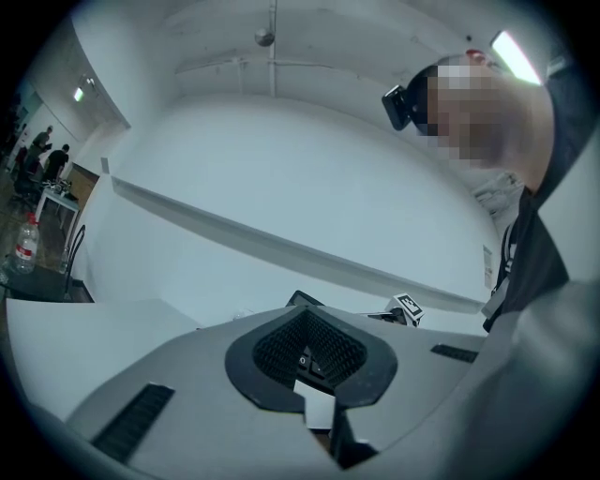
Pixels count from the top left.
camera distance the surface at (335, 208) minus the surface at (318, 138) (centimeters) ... -18.7
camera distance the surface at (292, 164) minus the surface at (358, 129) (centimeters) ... -19.8
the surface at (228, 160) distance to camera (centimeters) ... 90.9
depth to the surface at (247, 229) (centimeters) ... 83.9
